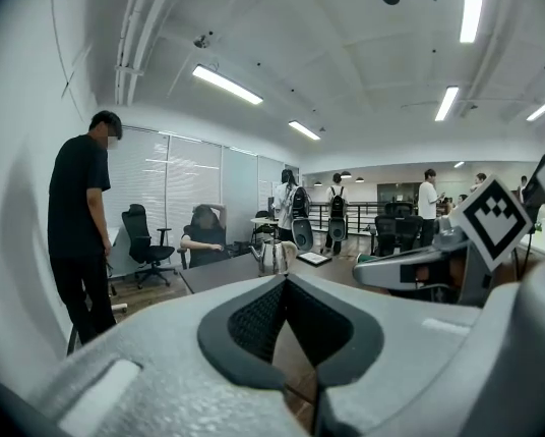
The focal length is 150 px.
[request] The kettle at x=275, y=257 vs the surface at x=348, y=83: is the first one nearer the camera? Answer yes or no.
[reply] Yes.
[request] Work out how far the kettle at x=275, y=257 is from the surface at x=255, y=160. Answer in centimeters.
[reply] Around 362.5 centimeters.
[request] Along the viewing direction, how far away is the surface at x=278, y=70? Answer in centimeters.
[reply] Around 231.2 centimeters.
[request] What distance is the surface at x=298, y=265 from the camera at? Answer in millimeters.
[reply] Around 923 millimeters.
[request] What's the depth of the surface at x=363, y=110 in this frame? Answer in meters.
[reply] Around 3.327 meters.
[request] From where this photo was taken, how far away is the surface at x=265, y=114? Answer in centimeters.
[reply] Around 371.6 centimeters.
